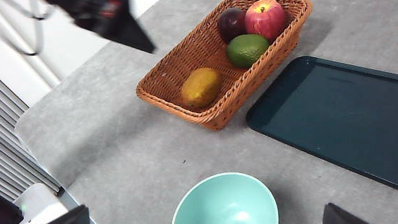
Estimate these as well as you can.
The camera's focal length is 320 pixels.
Query: whats the distance gripper tips -> the dark tray located at [349, 120]
Give it in centimetres. Roughly is fine. Just the number.
Result: 36
Query: Forward distance along the tool axis, fingertips to the yellow mango located at [200, 86]? Give it in centimetres. Roughly is fine. Just the number.
Result: 40
Query: Within 2 cm, is the end effector aimed at the yellow mango located at [200, 86]?
Result: No.
